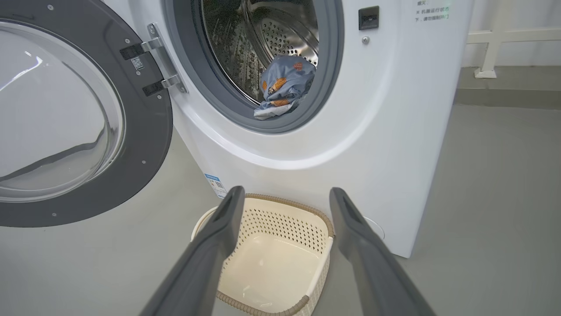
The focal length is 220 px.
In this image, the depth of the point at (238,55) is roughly 56.0 cm.
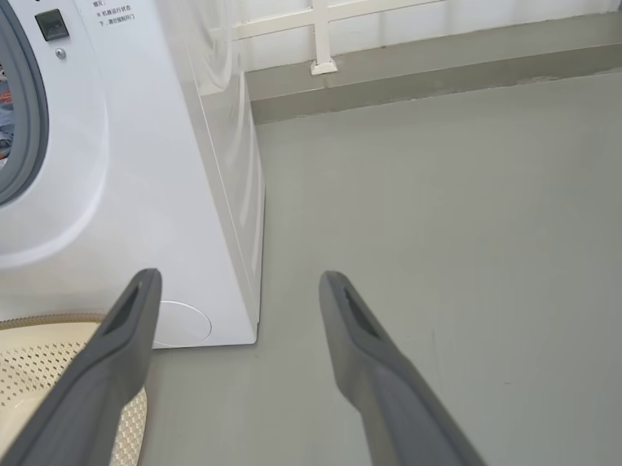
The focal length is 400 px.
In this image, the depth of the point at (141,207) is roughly 36.3 cm.
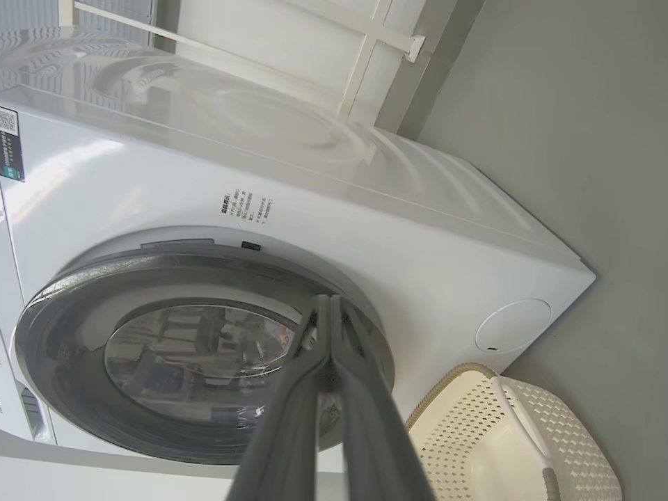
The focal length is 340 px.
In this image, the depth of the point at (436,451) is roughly 54.6 cm.
